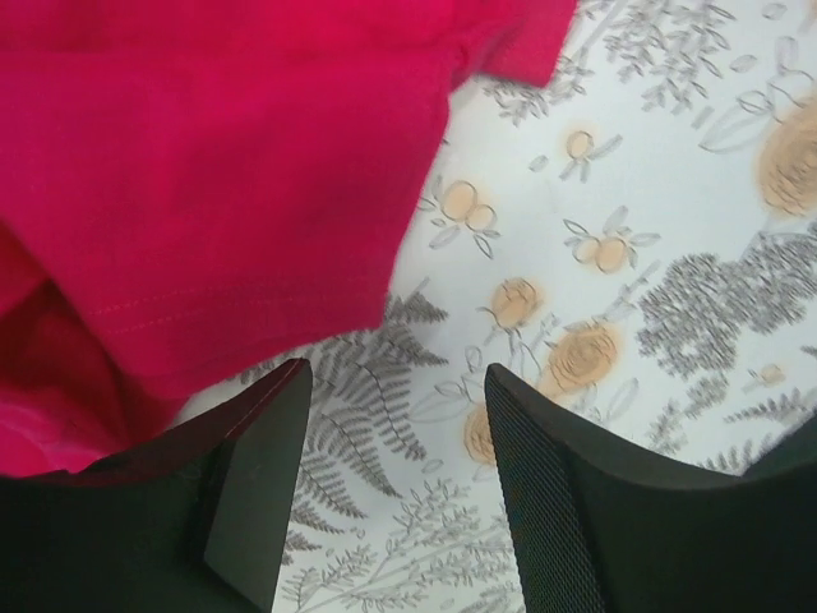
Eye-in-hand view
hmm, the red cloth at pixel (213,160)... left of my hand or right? left
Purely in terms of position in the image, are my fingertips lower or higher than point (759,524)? higher
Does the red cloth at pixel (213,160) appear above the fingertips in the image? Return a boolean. true
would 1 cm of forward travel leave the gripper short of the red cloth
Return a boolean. true
